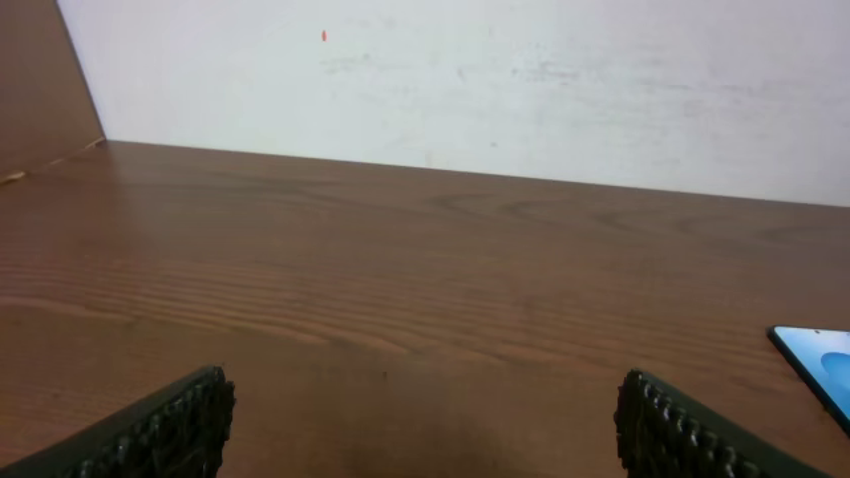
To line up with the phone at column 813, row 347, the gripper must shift right.
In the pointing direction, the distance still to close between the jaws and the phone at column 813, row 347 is 20 cm.
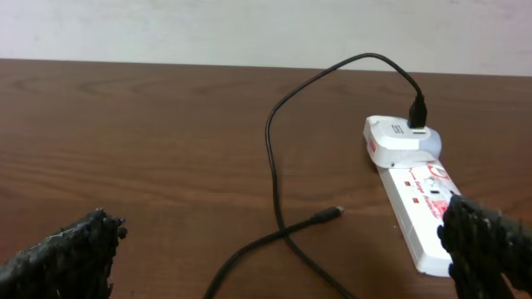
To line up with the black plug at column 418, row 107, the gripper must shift right.
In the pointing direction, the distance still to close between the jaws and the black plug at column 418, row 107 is 24 cm.
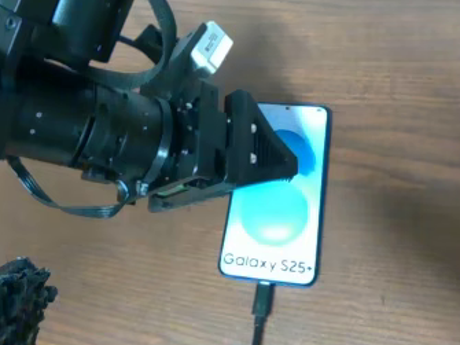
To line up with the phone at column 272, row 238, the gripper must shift right.
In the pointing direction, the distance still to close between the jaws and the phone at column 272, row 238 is 21 cm.
